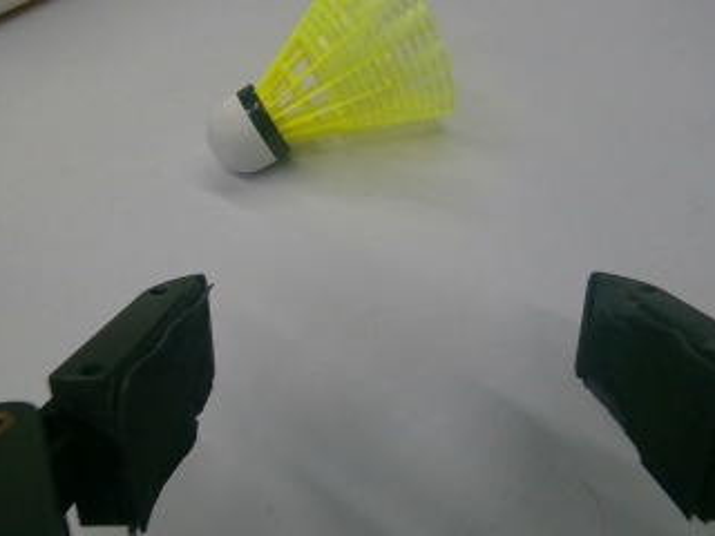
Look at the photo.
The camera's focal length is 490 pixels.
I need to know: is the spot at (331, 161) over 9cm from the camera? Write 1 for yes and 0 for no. 1
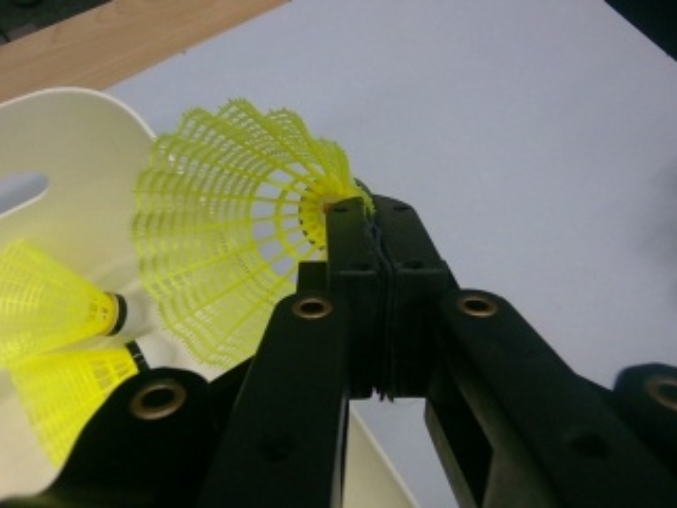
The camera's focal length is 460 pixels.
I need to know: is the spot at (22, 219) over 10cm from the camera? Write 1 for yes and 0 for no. 1
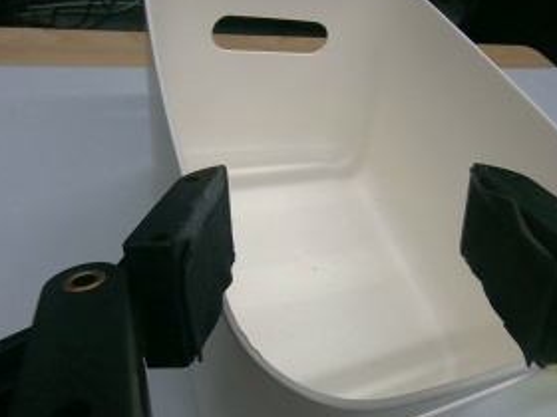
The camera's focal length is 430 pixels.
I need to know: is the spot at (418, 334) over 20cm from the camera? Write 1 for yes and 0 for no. 1
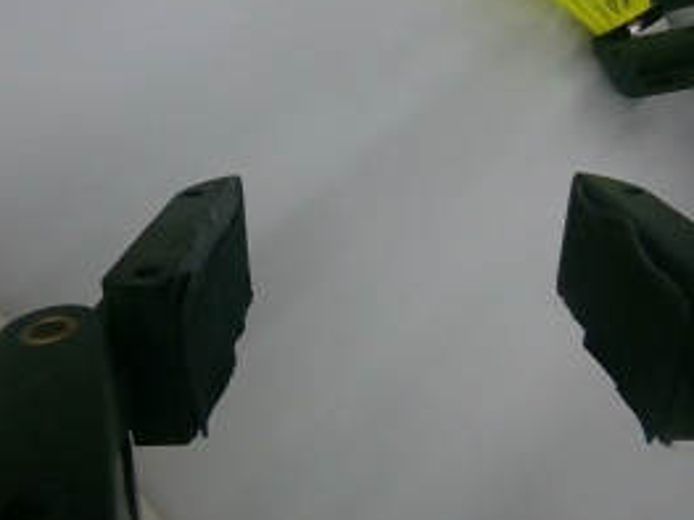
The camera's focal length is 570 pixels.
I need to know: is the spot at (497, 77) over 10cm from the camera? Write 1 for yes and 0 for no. 1
